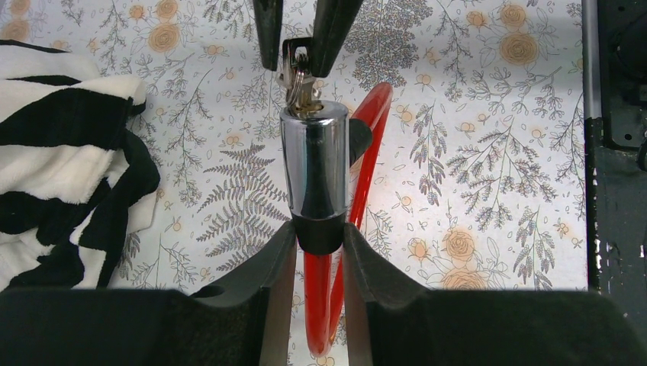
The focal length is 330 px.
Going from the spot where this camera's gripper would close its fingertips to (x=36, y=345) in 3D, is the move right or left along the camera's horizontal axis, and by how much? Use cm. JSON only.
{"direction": "left", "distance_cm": 2.5}

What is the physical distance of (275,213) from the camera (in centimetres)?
33.3

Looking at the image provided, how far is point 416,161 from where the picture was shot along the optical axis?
0.332 meters

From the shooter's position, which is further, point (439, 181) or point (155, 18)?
point (155, 18)

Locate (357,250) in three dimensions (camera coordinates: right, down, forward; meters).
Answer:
(0.010, 0.021, 0.106)

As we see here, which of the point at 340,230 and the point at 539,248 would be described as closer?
the point at 340,230

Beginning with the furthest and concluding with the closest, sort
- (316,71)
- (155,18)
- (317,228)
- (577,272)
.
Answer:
(155,18), (577,272), (317,228), (316,71)

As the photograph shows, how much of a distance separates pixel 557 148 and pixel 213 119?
14.08 inches

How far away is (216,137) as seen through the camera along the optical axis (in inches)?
14.05

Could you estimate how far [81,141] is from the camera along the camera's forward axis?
1.008 feet

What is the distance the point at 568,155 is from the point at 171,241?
40.7 cm

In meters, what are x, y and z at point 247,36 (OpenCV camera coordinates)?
(-0.091, -0.174, 0.381)

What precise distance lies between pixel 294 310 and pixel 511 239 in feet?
0.708

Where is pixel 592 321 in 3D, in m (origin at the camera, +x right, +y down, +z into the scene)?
(0.027, 0.014, 0.033)

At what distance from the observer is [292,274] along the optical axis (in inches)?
4.82

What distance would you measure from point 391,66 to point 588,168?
22.0 cm

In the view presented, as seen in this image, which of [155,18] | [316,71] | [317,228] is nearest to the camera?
[316,71]

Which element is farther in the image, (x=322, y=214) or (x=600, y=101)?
(x=600, y=101)

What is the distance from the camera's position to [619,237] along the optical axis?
29.8 cm

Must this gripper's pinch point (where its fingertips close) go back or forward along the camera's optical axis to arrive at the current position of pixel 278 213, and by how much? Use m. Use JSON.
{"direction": "forward", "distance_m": 0.184}

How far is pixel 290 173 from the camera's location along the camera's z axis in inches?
4.71

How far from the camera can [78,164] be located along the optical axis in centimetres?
29.9

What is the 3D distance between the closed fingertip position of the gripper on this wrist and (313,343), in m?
0.076

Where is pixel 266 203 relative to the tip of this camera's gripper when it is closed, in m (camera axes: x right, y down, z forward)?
(-0.058, -0.002, 0.187)

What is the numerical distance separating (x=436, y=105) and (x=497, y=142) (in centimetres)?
7.1

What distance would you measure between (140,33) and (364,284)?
1.462 feet

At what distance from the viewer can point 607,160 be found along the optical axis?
0.314m
